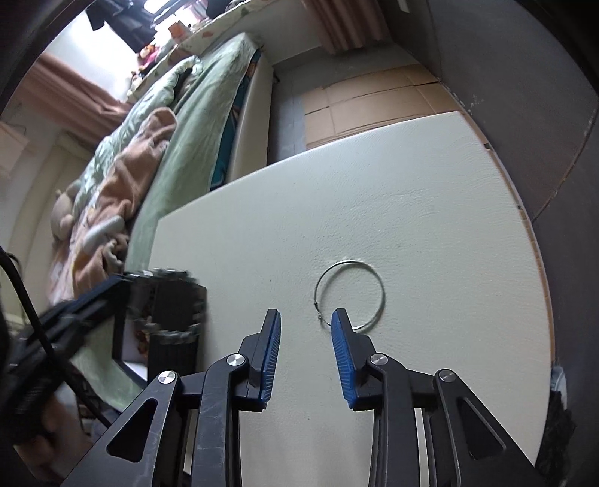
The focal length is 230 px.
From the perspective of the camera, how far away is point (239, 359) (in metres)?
0.077

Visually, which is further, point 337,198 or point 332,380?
point 337,198

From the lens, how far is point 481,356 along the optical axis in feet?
0.336

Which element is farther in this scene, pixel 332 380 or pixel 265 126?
pixel 265 126

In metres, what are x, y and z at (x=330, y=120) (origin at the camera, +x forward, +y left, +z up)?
(0.860, -0.116, 0.586)

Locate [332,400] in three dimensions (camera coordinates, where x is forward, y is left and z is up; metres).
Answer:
(0.138, -0.021, -0.099)

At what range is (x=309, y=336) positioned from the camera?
16.3cm

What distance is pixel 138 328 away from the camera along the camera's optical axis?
0.223m

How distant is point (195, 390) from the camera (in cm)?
6.3

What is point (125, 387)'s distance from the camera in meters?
0.248

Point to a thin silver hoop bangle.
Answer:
(350, 295)

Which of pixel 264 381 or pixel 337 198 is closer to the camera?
pixel 264 381

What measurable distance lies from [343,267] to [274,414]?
0.422ft

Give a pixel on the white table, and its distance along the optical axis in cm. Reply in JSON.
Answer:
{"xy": [411, 187], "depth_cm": 16.0}

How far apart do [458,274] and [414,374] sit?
3.52 inches

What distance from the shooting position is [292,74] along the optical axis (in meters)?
1.156

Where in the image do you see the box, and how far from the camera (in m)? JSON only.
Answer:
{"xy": [127, 337], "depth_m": 0.209}

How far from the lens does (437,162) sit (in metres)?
0.154

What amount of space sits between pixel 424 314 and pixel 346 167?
13.9 cm

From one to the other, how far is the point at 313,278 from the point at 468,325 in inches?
4.62
